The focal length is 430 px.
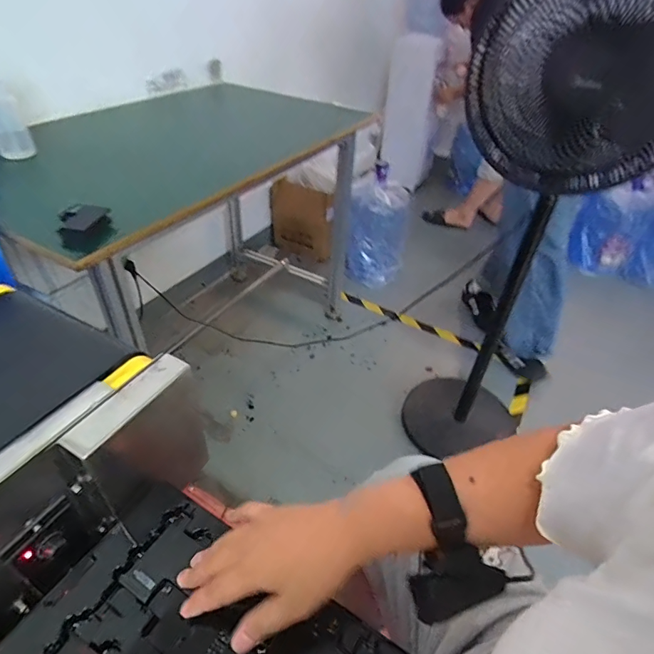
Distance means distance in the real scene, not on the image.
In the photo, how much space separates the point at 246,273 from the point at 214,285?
6.14 inches

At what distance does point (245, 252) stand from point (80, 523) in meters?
1.520

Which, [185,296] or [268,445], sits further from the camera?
[185,296]

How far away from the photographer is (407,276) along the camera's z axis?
78.54 inches

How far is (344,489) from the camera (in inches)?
47.63

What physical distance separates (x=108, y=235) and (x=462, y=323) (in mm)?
1389

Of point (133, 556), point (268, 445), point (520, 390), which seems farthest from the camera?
point (520, 390)

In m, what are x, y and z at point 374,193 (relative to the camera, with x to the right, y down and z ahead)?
(0.183, -0.516, 1.674)

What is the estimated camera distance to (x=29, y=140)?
888 millimetres

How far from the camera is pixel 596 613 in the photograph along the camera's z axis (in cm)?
18.1

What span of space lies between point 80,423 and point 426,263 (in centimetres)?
180.0

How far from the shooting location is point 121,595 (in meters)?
0.373

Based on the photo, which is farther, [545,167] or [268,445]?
[268,445]

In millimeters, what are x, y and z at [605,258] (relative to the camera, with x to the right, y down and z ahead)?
(1318, -326, 2055)

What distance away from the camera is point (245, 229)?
2113mm

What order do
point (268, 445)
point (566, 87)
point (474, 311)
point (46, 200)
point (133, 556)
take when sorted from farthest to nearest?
point (474, 311)
point (268, 445)
point (46, 200)
point (566, 87)
point (133, 556)

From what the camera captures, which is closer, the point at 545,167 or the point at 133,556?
the point at 133,556

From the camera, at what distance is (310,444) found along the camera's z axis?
4.394 feet

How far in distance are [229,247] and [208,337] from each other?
1.411 feet

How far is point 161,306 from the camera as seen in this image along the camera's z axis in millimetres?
1595

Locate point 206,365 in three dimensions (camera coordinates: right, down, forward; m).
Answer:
(-0.419, 0.133, 1.514)

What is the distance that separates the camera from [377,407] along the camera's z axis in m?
1.486

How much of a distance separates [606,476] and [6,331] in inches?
30.05
